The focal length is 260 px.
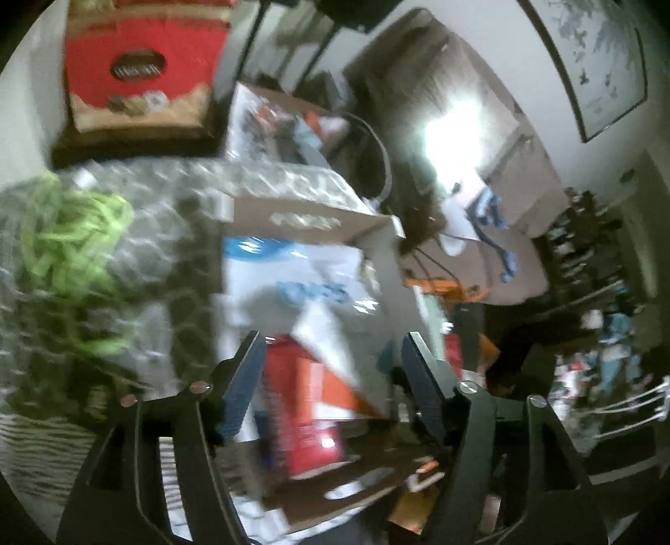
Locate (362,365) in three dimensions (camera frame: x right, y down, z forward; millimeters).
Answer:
(29, 90, 236)

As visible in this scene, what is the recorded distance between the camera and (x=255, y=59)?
27.27 inches

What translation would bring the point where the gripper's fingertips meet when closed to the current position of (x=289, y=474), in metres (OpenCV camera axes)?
(-0.029, 0.104, 0.004)

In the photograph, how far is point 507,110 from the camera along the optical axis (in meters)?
0.76

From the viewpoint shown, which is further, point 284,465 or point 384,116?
point 384,116

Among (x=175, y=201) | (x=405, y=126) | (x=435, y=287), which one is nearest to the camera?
(x=175, y=201)

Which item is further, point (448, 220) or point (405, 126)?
point (448, 220)

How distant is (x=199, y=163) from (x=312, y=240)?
15.6 cm

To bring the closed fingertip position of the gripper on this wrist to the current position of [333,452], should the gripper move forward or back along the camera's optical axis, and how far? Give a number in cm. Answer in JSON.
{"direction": "forward", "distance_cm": 2.4}

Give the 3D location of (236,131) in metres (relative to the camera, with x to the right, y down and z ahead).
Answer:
(-0.201, -0.290, 0.460)

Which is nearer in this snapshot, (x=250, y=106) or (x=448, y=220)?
(x=250, y=106)

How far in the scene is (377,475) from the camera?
18.1 centimetres

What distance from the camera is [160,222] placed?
0.20m

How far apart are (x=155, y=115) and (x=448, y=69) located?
838 mm

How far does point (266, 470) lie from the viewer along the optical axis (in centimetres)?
13.3

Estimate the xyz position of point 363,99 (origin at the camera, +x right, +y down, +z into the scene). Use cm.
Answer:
(10.0, -56.0, 71.2)

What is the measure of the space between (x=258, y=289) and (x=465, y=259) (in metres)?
0.85

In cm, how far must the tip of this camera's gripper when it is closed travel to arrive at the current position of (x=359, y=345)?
12.2

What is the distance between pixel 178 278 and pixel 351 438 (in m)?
0.22

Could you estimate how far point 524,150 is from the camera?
92.4cm

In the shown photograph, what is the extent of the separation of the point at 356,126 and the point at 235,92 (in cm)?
36.9

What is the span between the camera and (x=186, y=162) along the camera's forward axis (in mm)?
234

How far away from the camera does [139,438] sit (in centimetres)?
4.8

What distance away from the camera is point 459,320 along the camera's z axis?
1.658ft

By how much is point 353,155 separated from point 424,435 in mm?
668

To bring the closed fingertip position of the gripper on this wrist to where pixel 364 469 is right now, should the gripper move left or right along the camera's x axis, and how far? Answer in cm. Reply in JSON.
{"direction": "right", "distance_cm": 3.1}

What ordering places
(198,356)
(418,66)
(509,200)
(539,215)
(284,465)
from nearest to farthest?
(284,465)
(198,356)
(418,66)
(509,200)
(539,215)
